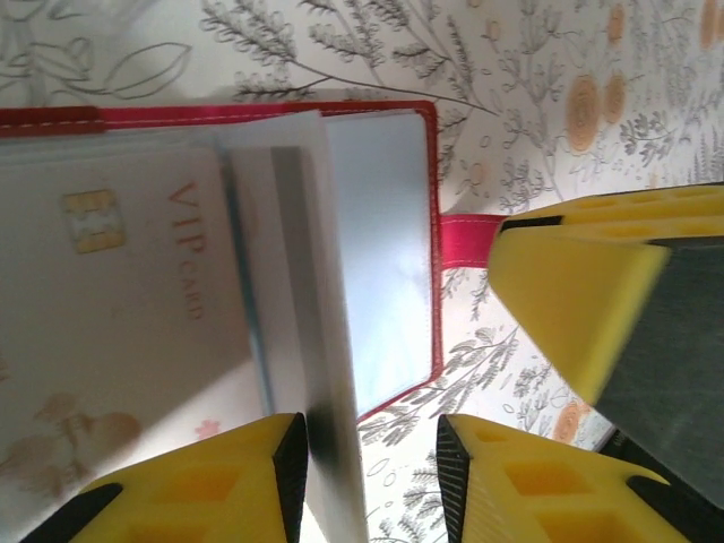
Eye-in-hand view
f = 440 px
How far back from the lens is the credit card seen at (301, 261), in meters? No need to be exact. 0.09 m.
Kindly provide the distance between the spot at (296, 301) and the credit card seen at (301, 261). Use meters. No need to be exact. 0.01 m.
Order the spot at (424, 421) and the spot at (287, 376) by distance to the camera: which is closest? The spot at (287, 376).
